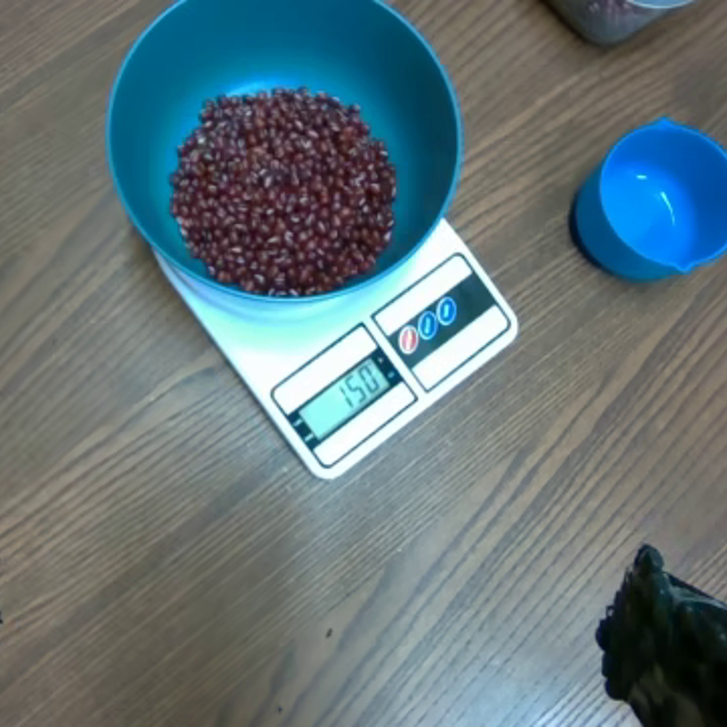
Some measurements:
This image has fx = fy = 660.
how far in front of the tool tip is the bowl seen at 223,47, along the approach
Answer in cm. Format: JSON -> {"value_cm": 31.5}
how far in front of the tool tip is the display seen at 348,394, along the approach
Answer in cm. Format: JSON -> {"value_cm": 25.8}
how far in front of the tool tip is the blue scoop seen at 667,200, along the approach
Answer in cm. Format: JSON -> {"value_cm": 34.9}
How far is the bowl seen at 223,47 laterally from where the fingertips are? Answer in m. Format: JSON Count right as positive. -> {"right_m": -0.048}
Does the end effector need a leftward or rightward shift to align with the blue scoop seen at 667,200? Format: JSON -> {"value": "right"}
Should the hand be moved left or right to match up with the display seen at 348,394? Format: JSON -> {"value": "right"}
